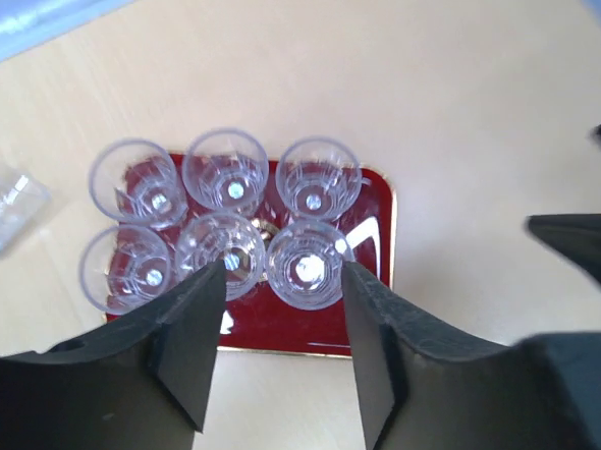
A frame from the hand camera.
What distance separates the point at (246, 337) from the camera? 0.335 meters.
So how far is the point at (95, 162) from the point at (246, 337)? 0.214 meters.
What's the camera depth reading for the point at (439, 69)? 0.401 meters.
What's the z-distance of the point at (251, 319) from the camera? 0.340 meters.
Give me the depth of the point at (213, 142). 0.369 meters.
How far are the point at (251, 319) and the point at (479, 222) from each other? 0.225 meters.
